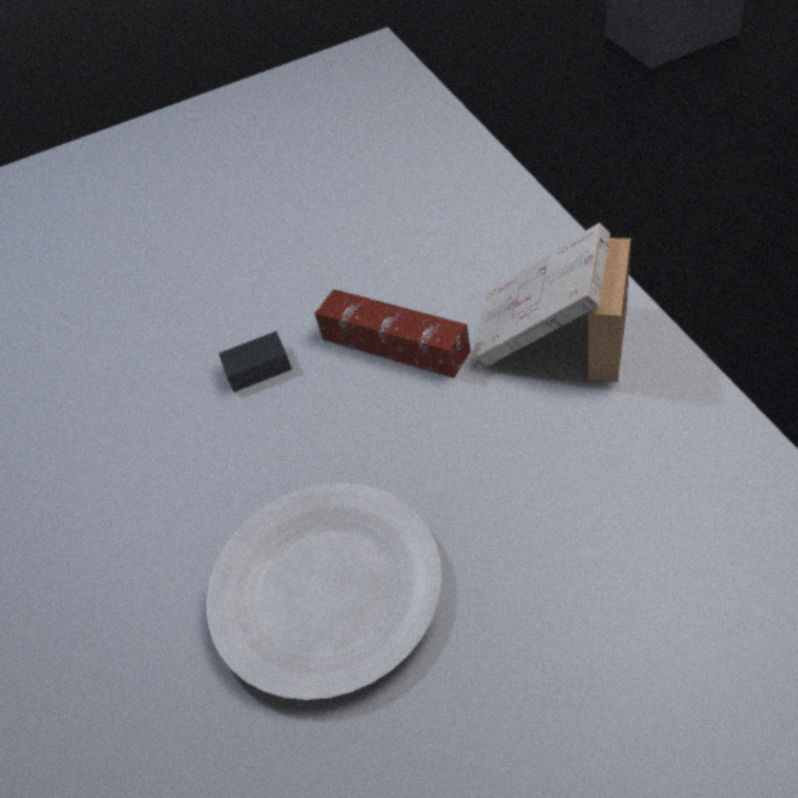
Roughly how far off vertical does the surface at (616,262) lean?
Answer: 90 deg
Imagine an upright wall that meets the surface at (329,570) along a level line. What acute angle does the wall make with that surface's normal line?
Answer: 0 deg
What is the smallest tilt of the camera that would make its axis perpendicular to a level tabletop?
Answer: 41 deg
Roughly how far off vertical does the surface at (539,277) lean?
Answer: 50 deg
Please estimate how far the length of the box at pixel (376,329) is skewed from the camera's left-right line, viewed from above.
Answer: 29 deg
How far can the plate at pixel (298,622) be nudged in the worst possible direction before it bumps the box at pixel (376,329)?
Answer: 17 cm
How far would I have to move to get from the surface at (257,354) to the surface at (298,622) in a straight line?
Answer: 33 cm
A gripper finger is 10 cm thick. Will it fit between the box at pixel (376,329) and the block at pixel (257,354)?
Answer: No
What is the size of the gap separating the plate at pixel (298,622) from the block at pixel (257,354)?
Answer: 18 cm
